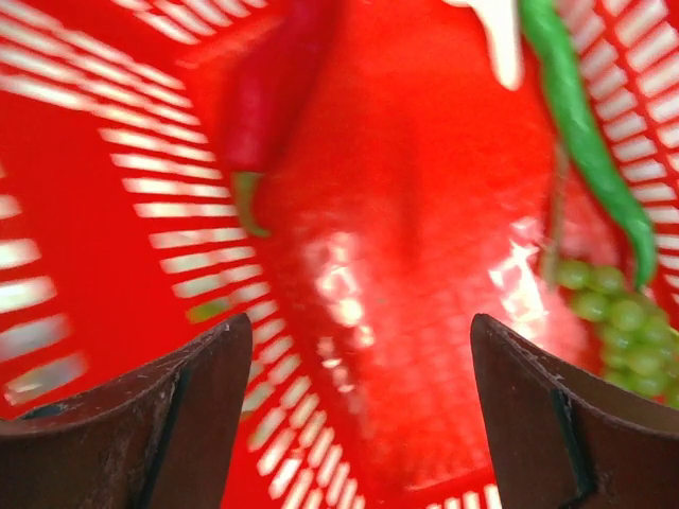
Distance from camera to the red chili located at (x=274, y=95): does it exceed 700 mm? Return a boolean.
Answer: false
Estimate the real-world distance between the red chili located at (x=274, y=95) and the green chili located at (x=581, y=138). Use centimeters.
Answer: Approximately 21 cm.
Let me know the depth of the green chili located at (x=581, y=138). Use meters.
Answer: Looks like 0.29 m.
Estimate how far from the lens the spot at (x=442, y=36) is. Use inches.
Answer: About 12 in from the camera.
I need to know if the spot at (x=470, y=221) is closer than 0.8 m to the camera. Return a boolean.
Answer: true
